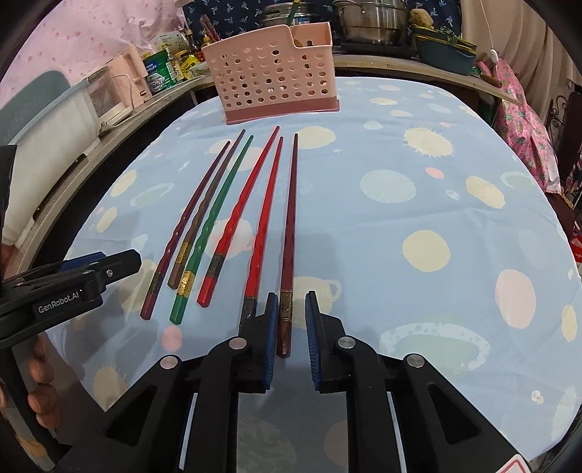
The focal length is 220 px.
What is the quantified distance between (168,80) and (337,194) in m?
0.935

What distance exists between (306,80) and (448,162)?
21.4 cm

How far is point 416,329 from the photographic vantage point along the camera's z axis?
0.106 metres

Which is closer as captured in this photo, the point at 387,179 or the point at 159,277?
the point at 159,277

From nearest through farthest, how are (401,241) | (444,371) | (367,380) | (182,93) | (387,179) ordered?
(367,380) → (444,371) → (401,241) → (387,179) → (182,93)

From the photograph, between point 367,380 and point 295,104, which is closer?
point 367,380

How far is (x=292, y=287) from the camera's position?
137 millimetres

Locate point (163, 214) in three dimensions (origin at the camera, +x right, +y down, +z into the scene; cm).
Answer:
(-13.8, -3.1, 21.0)

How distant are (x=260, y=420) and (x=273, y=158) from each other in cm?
22.9

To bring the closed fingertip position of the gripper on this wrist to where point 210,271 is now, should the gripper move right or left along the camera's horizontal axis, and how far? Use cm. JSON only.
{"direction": "left", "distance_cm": 5.9}

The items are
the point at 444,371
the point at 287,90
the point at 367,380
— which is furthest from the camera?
the point at 287,90

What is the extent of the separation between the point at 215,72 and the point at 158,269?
295 mm

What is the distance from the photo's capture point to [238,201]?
7.53 inches

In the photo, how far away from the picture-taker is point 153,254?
0.178m

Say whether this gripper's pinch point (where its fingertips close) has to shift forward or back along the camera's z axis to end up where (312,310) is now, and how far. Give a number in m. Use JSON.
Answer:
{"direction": "back", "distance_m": 0.029}

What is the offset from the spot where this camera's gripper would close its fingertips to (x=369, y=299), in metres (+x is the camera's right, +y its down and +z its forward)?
(0.044, -0.004, -0.006)

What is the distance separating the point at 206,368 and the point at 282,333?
62 millimetres

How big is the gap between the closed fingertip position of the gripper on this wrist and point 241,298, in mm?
35

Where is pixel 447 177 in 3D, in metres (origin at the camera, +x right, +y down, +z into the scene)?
(0.147, -0.064, 0.170)

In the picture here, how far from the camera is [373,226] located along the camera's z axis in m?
0.154

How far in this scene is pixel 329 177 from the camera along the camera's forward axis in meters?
0.194

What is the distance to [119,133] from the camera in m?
0.327

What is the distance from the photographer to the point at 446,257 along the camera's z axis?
0.127 m

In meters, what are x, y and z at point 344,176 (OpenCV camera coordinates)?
(0.046, -0.060, 0.192)

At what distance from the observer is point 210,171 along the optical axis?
0.237m

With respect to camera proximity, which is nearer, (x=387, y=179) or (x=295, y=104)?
(x=387, y=179)

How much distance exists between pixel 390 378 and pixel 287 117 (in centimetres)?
32.3
